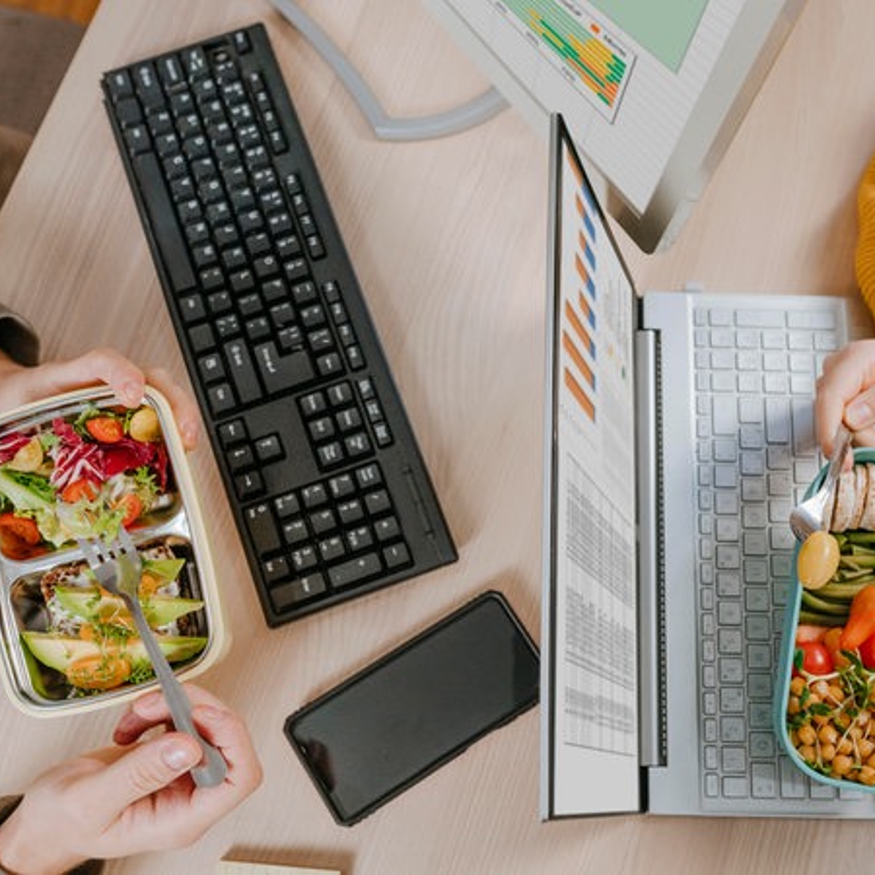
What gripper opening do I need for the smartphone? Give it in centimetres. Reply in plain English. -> 7.8 centimeters or so.
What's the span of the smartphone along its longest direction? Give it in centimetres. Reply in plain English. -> My estimate is 16.5 centimeters.
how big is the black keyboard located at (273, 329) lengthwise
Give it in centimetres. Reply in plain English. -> It measures roughly 38.9 centimeters.
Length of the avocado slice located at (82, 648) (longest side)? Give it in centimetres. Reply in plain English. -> I make the avocado slice located at (82, 648) about 10.7 centimeters.
